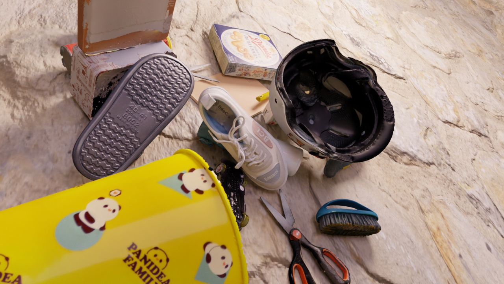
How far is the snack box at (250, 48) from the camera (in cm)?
97.9
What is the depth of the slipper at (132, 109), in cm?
63.1
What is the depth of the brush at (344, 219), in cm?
73.3
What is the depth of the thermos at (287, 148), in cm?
75.3
